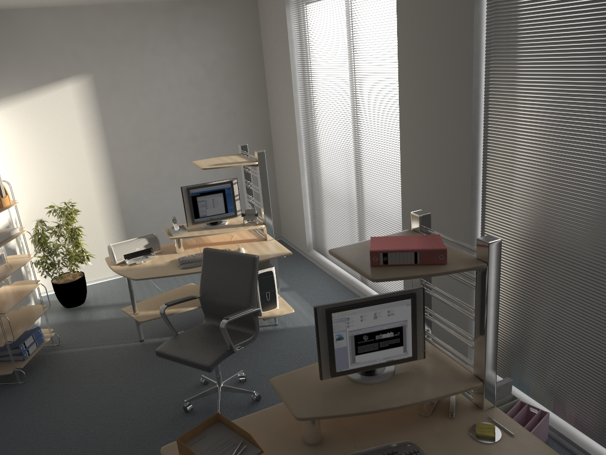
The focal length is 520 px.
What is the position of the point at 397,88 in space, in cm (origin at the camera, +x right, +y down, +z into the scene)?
(74, -108, 408)

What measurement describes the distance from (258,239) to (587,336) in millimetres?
2857

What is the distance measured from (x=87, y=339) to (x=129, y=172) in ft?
6.58

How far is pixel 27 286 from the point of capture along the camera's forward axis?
15.0 ft

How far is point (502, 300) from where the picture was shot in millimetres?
3512

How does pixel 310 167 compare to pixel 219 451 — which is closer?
pixel 219 451

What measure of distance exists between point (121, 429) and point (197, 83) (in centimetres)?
389

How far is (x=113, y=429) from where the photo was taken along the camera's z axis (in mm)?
3654

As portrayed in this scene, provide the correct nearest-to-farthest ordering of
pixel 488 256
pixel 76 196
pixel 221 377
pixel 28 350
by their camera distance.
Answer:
pixel 488 256 < pixel 221 377 < pixel 28 350 < pixel 76 196

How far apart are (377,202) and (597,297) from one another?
7.16 feet

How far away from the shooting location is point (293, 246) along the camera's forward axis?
21.9 ft

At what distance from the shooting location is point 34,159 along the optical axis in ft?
18.2

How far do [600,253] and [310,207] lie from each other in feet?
12.1

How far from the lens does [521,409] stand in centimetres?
330

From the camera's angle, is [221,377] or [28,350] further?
[28,350]

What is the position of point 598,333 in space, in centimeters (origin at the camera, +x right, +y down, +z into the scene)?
(162, 58, 287)

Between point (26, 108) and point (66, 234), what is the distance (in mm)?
1362

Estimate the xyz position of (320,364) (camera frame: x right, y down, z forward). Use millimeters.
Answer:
(80, 623, 2396)

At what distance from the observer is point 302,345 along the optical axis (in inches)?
176

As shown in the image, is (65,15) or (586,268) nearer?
(586,268)

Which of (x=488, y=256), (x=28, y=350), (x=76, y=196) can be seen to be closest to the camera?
(x=488, y=256)

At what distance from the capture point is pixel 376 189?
4672 mm

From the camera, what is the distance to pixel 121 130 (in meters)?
5.85
